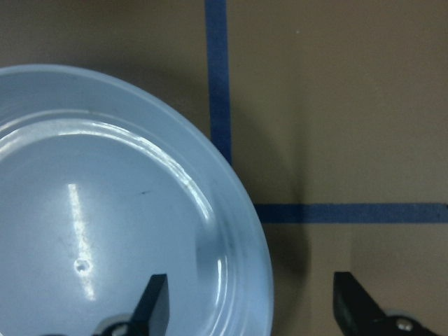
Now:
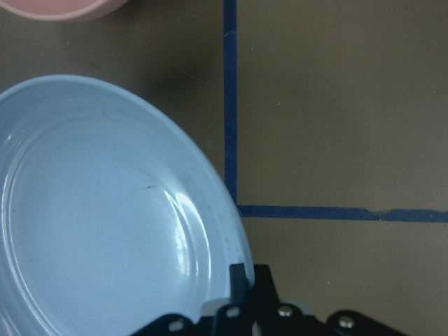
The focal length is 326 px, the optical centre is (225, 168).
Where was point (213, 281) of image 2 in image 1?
out of view
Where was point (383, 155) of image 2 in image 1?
out of view
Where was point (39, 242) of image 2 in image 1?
out of view
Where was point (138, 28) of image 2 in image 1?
out of view
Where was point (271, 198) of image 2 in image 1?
[290, 191]
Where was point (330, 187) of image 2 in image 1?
[386, 170]
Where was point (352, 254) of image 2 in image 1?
[424, 278]
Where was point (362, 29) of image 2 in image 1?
out of view
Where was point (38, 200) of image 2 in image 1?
out of view
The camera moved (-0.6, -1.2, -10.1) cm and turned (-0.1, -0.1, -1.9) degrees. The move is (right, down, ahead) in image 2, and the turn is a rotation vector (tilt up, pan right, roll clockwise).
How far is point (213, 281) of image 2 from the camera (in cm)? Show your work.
In image 1: out of view, so can't triangulate
Depth: about 17.3 cm
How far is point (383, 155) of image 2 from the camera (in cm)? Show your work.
In image 1: out of view, so can't triangulate
Depth: about 24.5 cm
